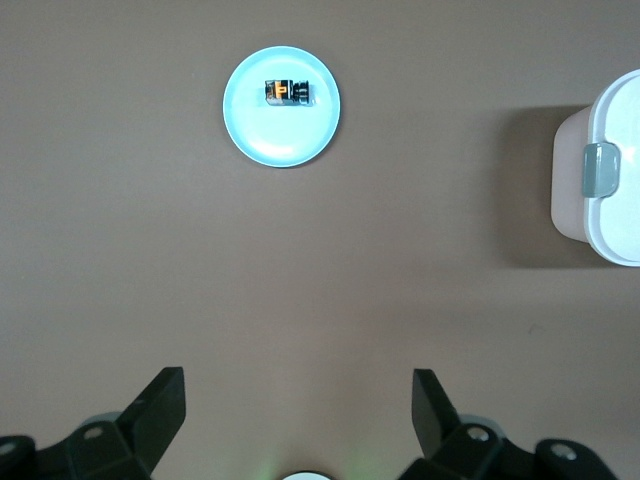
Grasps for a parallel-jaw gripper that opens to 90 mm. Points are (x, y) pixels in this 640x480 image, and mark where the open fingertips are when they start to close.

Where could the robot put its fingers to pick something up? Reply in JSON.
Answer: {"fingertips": [[289, 78], [289, 112]]}

